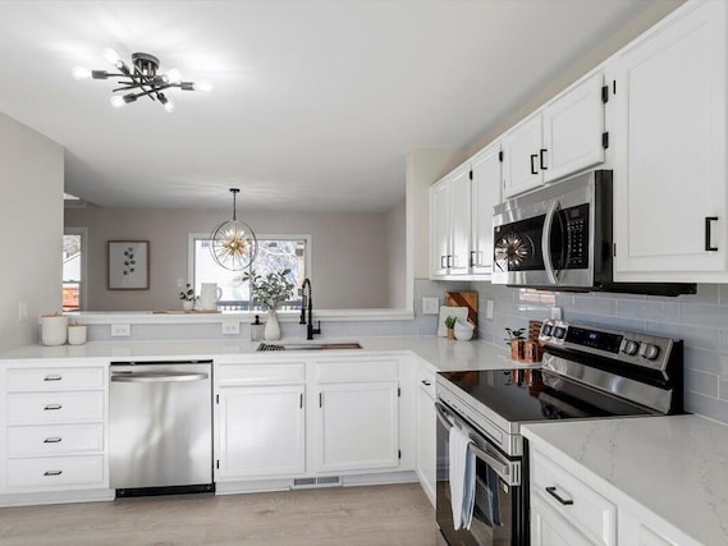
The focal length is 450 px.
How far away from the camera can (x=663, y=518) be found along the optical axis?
0.89 meters

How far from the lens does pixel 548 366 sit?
217cm

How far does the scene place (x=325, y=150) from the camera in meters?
3.72

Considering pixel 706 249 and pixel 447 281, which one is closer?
pixel 706 249

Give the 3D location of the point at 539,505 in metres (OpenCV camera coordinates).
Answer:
(0.53, 0.70, 1.35)

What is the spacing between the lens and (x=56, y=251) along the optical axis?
11.1 ft

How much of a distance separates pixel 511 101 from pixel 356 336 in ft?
6.25

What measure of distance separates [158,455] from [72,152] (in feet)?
8.55

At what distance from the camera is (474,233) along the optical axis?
105 inches

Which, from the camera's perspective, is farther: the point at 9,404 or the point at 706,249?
the point at 9,404

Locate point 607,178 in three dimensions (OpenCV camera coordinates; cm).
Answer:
(80, -31, 148)

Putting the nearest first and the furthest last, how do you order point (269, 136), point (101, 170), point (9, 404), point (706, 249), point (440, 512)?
point (706, 249) → point (440, 512) → point (9, 404) → point (269, 136) → point (101, 170)

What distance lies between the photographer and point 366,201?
6.23 metres

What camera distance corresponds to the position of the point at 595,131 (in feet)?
5.07

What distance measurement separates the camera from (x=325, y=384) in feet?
9.11

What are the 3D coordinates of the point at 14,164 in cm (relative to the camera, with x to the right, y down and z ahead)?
(-228, -71, 290)

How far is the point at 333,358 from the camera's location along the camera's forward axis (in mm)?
2787

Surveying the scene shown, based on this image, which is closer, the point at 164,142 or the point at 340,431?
the point at 340,431

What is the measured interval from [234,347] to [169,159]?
6.64ft

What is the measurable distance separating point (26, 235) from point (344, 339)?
231 cm

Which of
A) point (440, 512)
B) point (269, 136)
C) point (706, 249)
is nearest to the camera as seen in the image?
point (706, 249)

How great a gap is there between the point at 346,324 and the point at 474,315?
0.96m

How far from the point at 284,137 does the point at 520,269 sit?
2137 millimetres
